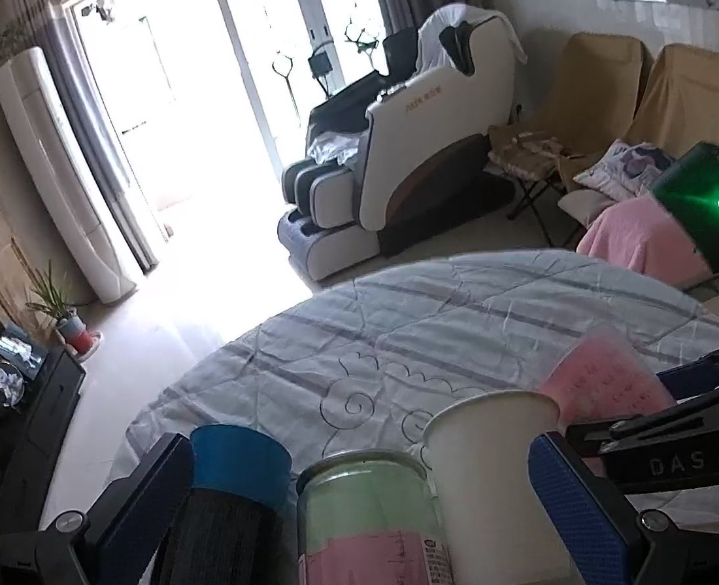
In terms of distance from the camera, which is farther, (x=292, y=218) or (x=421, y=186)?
(x=292, y=218)

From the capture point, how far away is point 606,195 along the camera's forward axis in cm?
101.4

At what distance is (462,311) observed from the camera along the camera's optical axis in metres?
0.318

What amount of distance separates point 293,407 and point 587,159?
1.344 metres

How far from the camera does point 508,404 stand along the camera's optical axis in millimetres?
165

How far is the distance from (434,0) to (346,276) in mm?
1762

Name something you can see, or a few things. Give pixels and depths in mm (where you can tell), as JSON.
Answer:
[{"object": "pink cup", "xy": [604, 379], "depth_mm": 176}, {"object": "tall green-and-pink glass jar", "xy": [382, 582]}, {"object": "white paper cup", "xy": [493, 491], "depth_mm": 146}, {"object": "blue-and-black cup", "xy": [231, 510], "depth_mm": 166}]

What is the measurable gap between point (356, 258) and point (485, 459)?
160.0 centimetres

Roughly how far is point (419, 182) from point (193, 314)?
1193 millimetres

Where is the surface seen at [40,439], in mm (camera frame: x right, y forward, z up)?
(-1272, 1144, -556)

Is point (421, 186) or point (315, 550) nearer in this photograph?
point (315, 550)

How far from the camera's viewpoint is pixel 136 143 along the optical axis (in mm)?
2570

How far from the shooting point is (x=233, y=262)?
214.2 centimetres

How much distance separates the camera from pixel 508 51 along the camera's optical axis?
5.108 ft

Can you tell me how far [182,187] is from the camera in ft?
9.333

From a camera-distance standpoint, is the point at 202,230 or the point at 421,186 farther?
the point at 202,230

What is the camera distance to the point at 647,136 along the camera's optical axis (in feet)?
3.562

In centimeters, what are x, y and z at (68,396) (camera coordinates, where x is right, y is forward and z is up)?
(-130.6, 141.5, -44.0)
